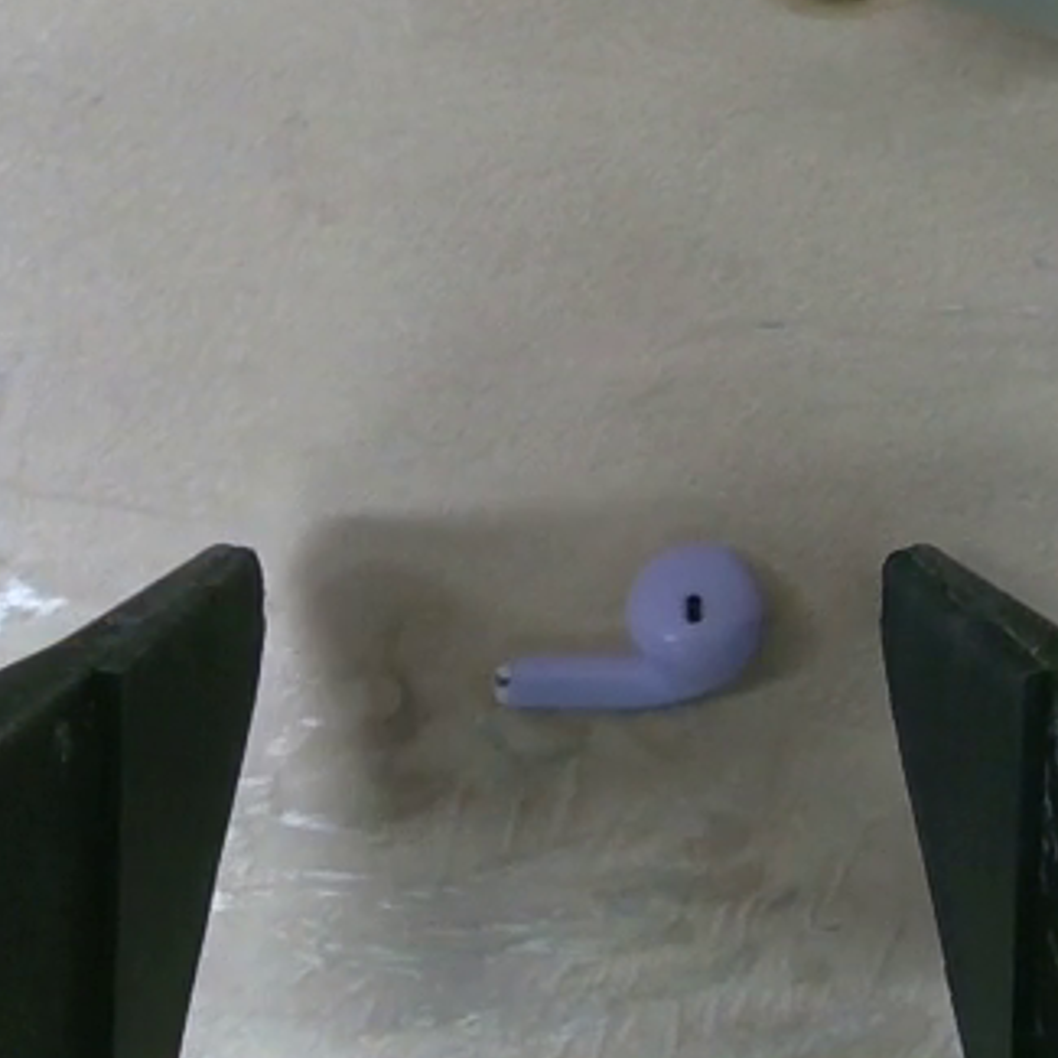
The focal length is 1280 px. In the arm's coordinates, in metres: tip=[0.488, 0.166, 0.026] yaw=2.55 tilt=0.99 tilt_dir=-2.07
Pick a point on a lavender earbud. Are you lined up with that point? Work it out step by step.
Lavender earbud: pixel (695, 610)
Where the gripper would land if it went straight down: (582, 575)
Offset right in the picture ≈ 0.014 m
Offset up in the picture ≈ -0.004 m
Picture right, in the arm's axes = (cos(yaw), sin(yaw)) = (cos(2.55), sin(2.55)) = (-0.830, 0.558)
Picture up, in the arm's axes = (-sin(yaw), cos(yaw)) = (-0.558, -0.830)
Move = offset right × picture right + offset up × picture up = 0.014 × (-0.830, 0.558) + (-0.004) × (-0.558, -0.830) = (-0.009, 0.011) m
Target = tip + move = (0.488, 0.166) + (-0.009, 0.011) = (0.479, 0.177) m
Length of the move = √((-0.009)² + 0.011²) = 0.014 m
Lined up (within 0.02 m)? 0.014 < 0.02, so yes
